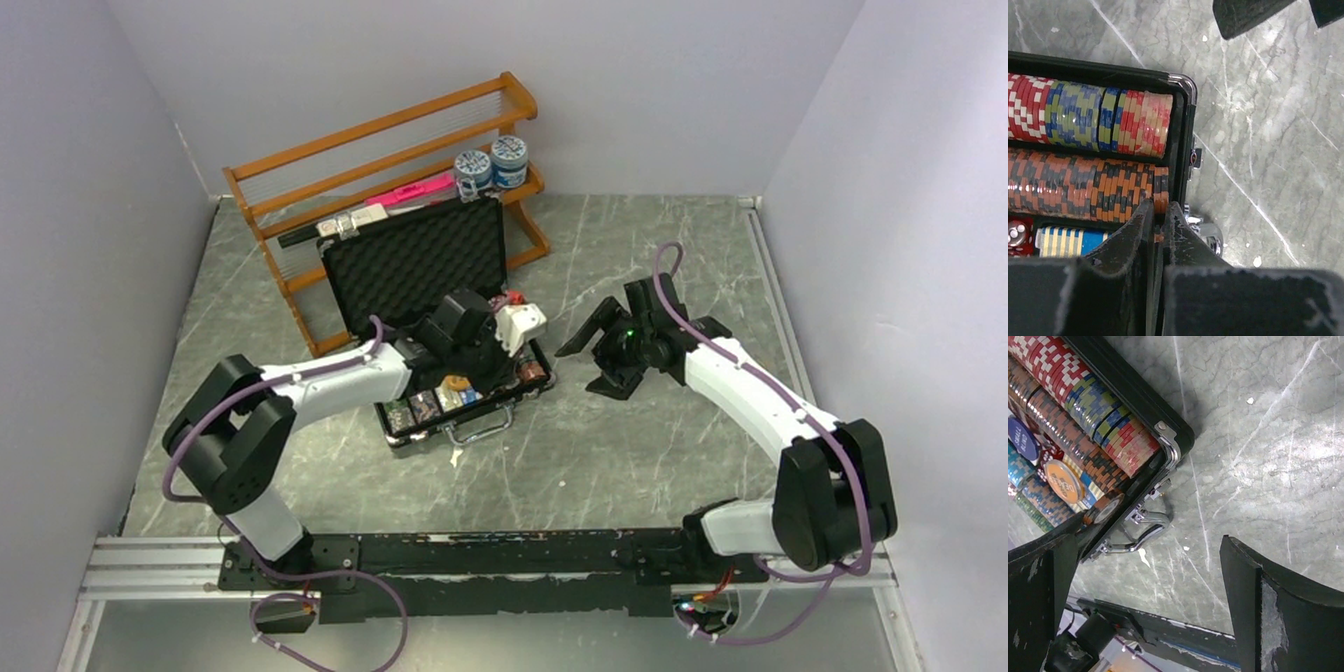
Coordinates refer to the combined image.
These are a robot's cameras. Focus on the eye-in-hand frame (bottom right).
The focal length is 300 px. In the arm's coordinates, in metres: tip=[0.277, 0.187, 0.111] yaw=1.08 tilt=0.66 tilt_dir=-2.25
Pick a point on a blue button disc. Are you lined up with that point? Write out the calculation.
Blue button disc: pixel (1023, 441)
Where the gripper would land if it went straight down: (1242, 449)
Offset right in the image ≈ -0.211 m
Offset up in the image ≈ -0.050 m, ignoring height (the point only appears above the landing spot because of the viewpoint)
Image right, in the arm's axes = (cos(yaw), sin(yaw)) = (cos(1.08), sin(1.08)) = (0.471, 0.882)
Image up, in the arm's axes = (-sin(yaw), cos(yaw)) = (-0.882, 0.471)
Move = offset right * image right + offset up * image up = -0.211 * (0.471, 0.882) + (-0.050) * (-0.882, 0.471) = (-0.055, -0.210) m
Target = tip + move = (0.277, 0.187) + (-0.055, -0.210) = (0.222, -0.023) m
Distance to move = sqrt((-0.055)^2 + (-0.210)^2) = 0.217 m
Lined up (within 0.02 m)? 0.217 >= 0.02, so no
